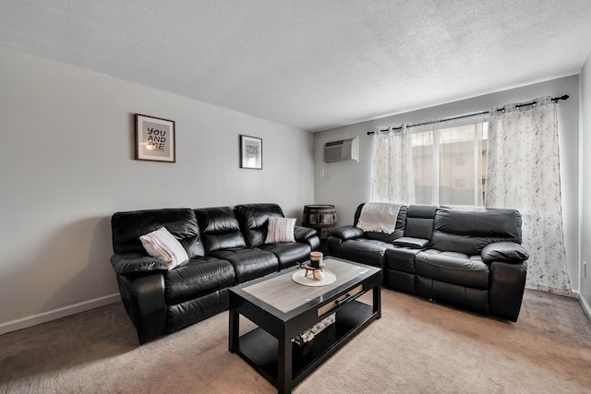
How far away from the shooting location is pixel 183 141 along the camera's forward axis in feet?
9.98

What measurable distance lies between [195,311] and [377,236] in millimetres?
2484

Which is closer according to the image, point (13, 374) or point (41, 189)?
point (13, 374)

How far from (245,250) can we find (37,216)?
1884 mm

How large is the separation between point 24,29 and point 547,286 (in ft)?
17.3

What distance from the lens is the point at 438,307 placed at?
239 centimetres

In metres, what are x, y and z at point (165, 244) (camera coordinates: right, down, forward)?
(-1.23, 0.45, 2.28)

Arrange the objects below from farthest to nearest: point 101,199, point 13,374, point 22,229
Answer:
point 101,199, point 22,229, point 13,374

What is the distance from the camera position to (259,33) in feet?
5.90

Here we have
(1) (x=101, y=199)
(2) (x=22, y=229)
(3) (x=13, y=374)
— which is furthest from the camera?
(1) (x=101, y=199)

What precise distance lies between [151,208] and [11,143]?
1.20 m

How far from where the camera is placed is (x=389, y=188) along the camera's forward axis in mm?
3830

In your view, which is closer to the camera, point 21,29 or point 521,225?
point 21,29

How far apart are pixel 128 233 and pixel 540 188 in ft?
14.3

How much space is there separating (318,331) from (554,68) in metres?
3.35

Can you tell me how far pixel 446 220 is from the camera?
9.80 ft

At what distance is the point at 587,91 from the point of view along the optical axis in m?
2.24

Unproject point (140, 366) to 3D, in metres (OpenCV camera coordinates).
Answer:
(-1.03, 1.13, 1.60)

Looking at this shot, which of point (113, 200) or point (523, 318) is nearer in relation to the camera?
point (523, 318)

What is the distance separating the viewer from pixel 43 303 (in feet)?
7.14

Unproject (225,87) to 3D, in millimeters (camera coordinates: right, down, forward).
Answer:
(-794, -1251, 2744)

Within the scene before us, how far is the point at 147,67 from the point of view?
2.30m

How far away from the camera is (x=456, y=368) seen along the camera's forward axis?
1.57m
